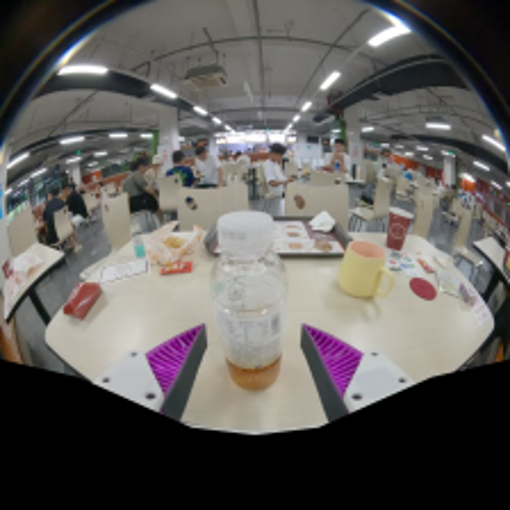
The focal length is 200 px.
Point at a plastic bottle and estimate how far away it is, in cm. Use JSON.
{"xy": [249, 281], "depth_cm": 13.9}
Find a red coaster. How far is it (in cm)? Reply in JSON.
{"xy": [420, 288], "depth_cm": 35.2}
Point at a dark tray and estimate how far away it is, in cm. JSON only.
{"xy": [338, 235], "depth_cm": 59.8}
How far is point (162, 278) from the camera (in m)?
0.44
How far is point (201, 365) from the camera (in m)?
0.24
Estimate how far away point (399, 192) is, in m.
3.89
